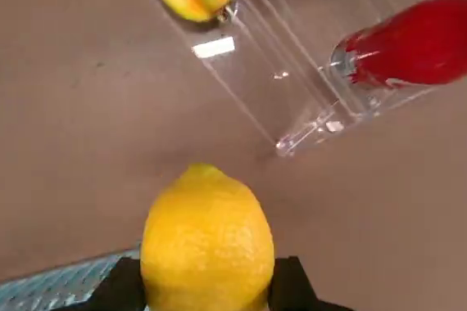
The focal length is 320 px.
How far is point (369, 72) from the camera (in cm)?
23.0
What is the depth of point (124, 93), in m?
0.360
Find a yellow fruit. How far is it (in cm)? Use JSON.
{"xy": [206, 251], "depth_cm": 11.0}
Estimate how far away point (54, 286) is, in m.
0.315
